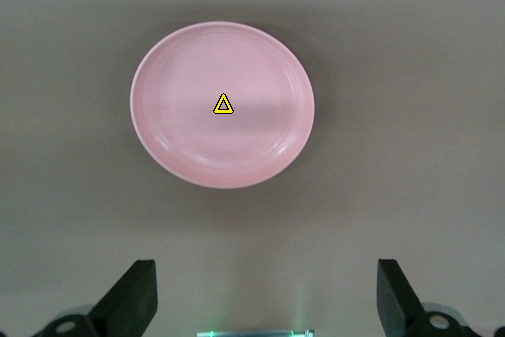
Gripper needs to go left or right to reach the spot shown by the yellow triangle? left
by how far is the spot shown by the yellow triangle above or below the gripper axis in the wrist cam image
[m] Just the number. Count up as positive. 0.064
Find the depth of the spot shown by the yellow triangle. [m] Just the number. 0.429
